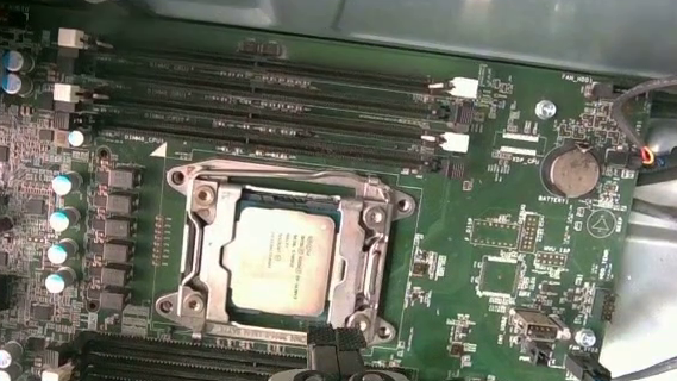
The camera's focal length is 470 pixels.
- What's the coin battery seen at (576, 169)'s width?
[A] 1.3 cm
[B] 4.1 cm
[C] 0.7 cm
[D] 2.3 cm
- D
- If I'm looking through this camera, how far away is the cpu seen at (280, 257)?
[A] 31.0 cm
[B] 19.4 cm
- B
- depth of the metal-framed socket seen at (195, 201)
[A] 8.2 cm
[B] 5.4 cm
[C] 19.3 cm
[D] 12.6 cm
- C
